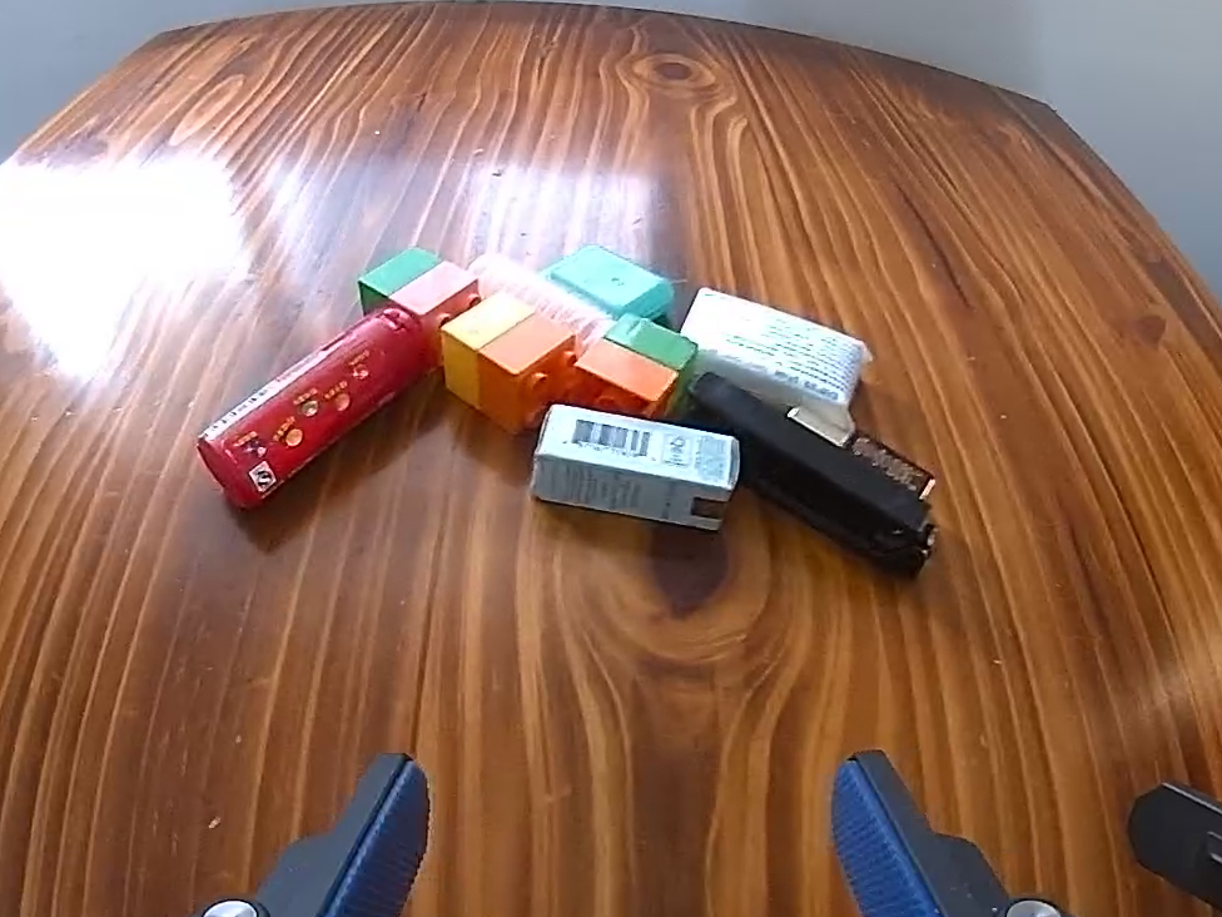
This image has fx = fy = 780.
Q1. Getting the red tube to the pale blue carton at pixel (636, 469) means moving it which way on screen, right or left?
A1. Right.

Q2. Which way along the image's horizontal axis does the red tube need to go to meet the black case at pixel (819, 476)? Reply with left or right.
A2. Right.

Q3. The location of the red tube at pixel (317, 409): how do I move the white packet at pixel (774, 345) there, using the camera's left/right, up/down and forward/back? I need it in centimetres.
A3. Left: 16.3 cm, down: 3.4 cm, back: 4.6 cm.

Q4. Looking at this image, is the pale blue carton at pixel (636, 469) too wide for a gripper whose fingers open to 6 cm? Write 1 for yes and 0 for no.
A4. 0

